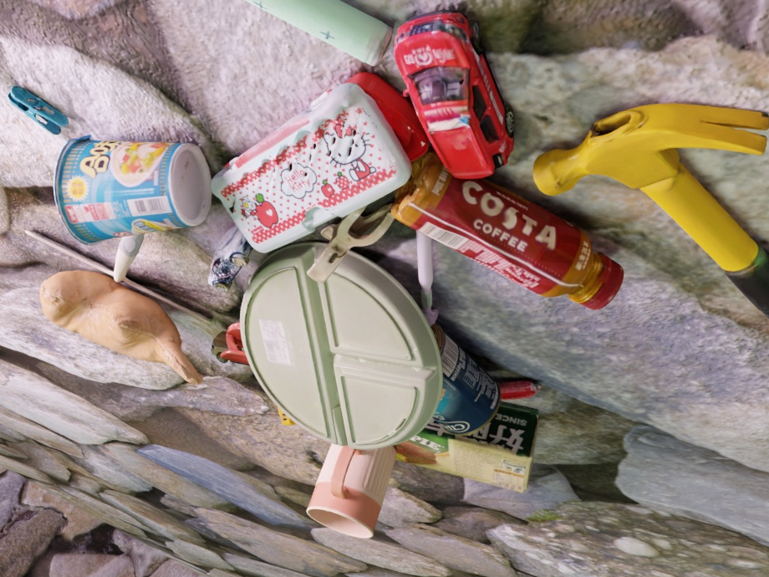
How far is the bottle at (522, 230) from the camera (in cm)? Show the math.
Edges: (407, 181), (618, 291)
True size ≈ 17.6 cm
Size in the image = sqrt((618 - 407)^2 + (291 - 181)^2) = 238 px
Focal length ≈ 770 px
Distance = focal length * true size / size in the image = 770 * 17.6 / 238 = 56.9 cm
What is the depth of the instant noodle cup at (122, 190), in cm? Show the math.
Edges: (54, 190), (211, 190)
True size ≈ 13.7 cm
Size in the image = 211 - 54 = 157 px
Distance = focal length * true size / size in the image = 770 * 13.7 / 157 = 67.2 cm
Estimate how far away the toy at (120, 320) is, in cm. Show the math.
Edges: (39, 297), (201, 375)
True size ≈ 21.3 cm
Size in the image = sqrt((201 - 39)^2 + (375 - 297)^2) = 180 px
Distance = focal length * true size / size in the image = 770 * 21.3 / 180 = 91.1 cm
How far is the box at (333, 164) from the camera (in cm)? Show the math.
Edges: (235, 226), (410, 104)
True size ≈ 16.3 cm
Size in the image = sqrt((410 - 235)^2 + (226 - 104)^2) = 213 px
Distance = focal length * true size / size in the image = 770 * 16.3 / 213 = 58.9 cm
